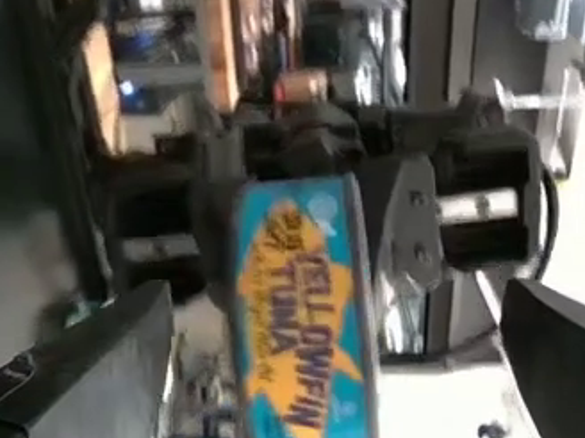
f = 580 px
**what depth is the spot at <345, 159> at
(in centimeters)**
25.8

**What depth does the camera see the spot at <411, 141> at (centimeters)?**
31.9

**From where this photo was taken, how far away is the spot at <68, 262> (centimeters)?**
53.7

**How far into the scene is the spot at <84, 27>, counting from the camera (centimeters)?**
46.8

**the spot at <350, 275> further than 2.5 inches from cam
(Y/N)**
Y

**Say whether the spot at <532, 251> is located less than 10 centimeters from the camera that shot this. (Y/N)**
N

